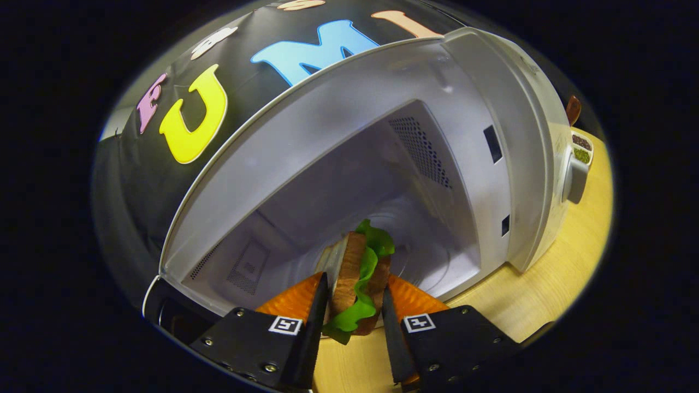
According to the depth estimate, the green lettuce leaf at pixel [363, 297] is 9.6 centimetres from the camera.
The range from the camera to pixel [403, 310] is 7.6 centimetres.
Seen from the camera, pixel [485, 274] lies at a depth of 13.1 centimetres.
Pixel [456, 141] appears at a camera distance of 6.6 centimetres.
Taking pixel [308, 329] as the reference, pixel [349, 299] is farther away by 3.5 centimetres.
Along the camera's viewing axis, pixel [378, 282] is 11.1 centimetres out.
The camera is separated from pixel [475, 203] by 8.5 centimetres.
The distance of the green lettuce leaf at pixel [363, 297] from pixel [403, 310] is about 3.0 centimetres.
